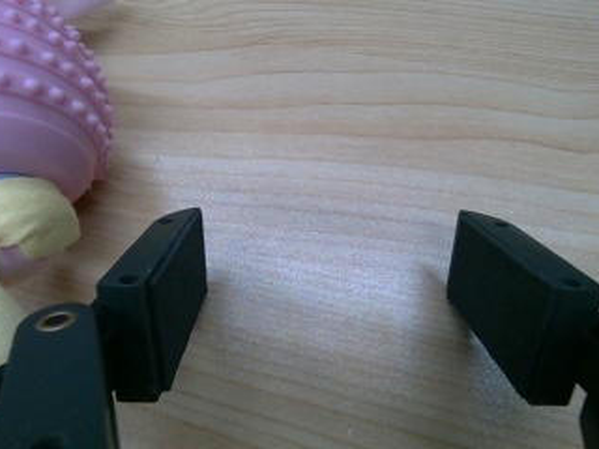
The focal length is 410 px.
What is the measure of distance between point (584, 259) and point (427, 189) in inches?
1.76

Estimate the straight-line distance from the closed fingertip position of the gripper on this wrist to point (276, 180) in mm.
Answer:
25

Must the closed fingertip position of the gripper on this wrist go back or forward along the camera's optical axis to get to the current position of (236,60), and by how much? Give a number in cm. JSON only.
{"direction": "forward", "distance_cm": 3.3}

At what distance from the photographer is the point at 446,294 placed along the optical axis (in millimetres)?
104

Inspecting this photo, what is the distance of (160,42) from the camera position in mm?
150

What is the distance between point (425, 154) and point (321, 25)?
0.228 feet

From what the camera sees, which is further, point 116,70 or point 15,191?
point 116,70

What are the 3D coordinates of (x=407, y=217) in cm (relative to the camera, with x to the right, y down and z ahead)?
(3.0, -0.2, 11.4)

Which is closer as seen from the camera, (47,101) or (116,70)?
(47,101)

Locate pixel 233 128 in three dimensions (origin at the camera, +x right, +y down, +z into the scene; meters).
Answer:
(-0.021, -0.031, 0.130)

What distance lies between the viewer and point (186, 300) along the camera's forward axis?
0.257 feet

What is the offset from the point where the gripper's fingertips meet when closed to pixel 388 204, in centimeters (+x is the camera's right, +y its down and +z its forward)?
(1.8, -1.2, 0.4)

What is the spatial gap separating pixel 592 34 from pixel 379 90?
90 millimetres

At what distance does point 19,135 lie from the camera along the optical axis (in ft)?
0.259

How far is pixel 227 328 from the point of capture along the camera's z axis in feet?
0.326

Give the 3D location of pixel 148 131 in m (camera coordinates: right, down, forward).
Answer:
(-0.048, -0.029, 0.129)

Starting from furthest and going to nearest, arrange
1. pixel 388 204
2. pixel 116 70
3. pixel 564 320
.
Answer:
pixel 116 70
pixel 388 204
pixel 564 320

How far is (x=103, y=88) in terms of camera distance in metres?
0.101

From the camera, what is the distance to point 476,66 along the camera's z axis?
0.475ft

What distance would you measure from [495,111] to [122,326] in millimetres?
128

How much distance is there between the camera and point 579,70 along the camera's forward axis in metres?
0.145

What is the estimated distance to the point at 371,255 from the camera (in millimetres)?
109

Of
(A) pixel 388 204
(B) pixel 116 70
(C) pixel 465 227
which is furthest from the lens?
(B) pixel 116 70

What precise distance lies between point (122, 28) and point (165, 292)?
13.0 centimetres

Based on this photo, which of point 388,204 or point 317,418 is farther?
point 388,204

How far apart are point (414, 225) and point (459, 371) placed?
3.9cm

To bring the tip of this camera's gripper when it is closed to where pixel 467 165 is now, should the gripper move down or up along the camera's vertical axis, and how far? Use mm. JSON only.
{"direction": "up", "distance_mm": 24}
